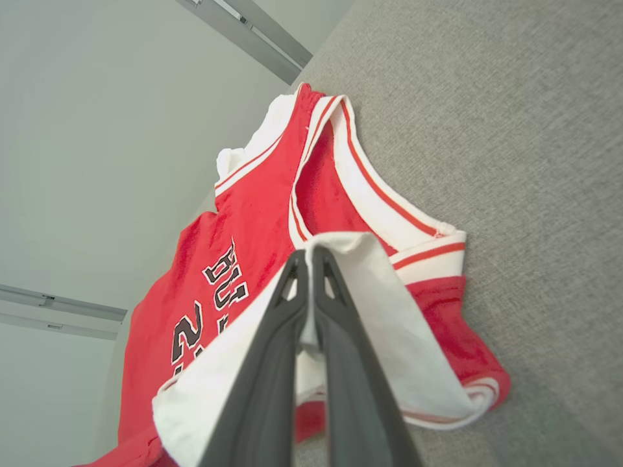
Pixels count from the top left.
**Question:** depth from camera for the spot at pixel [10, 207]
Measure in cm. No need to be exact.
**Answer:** 72

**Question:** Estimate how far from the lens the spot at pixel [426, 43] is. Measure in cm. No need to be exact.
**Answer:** 21

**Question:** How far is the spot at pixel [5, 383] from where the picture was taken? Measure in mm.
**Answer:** 758

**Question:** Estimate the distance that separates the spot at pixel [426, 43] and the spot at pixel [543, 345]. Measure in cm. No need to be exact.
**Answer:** 18

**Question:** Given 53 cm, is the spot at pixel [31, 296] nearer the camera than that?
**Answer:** no

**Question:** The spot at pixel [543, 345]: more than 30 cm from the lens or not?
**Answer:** no

